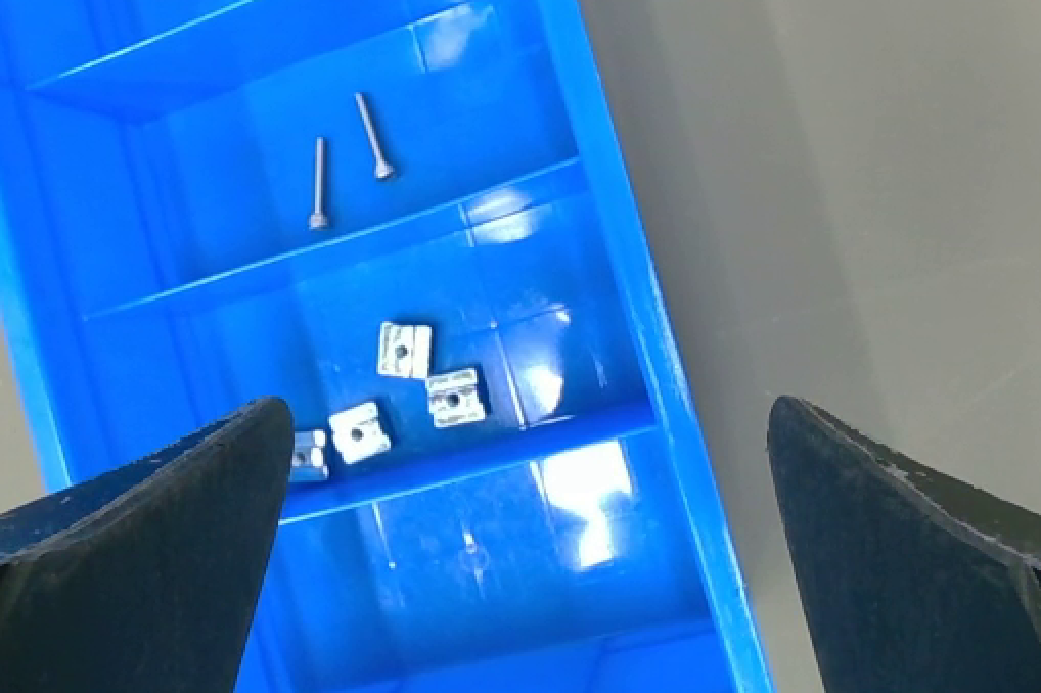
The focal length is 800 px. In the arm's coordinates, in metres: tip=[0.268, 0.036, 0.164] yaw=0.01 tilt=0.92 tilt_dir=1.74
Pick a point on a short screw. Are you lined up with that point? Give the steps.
Short screw: pixel (318, 219)
Where the gripper would land if lowered straight down: (616, 370)
Offset right in the image ~ -0.113 m
Offset up in the image ~ 0.056 m
Image right, in the arm's axes = (cos(yaw), sin(yaw)) = (cos(0.01), sin(0.01)) = (1.000, 0.010)
Image up, in the arm's axes = (-sin(yaw), cos(yaw)) = (-0.010, 1.000)
Move = offset right * image right + offset up * image up = -0.113 * (1.000, 0.010) + 0.056 * (-0.010, 1.000) = (-0.114, 0.055) m
Goal = tip + move = (0.268, 0.036) + (-0.114, 0.055) = (0.154, 0.091) m
Length of the move = sqrt((-0.114)**2 + 0.055**2) = 0.127 m
Lined up (within 0.02 m)? 0.127 >= 0.02, so no
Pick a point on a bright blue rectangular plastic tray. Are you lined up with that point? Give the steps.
Bright blue rectangular plastic tray: pixel (504, 602)
Where the gripper would land if lowered straight down: (616, 370)
Offset right in the image ~ -0.043 m
Offset up in the image ~ -0.090 m
Image right, in the arm's axes = (cos(yaw), sin(yaw)) = (cos(0.01), sin(0.01)) = (1.000, 0.010)
Image up, in the arm's axes = (-sin(yaw), cos(yaw)) = (-0.010, 1.000)
Move = offset right * image right + offset up * image up = -0.043 * (1.000, 0.010) + (-0.090) * (-0.010, 1.000) = (-0.042, -0.090) m
Goal = tip + move = (0.268, 0.036) + (-0.042, -0.090) = (0.226, -0.054) m
Length of the move = sqrt((-0.042)**2 + (-0.090)**2) = 0.099 m
Lined up (within 0.02 m)? 0.099 >= 0.02, so no
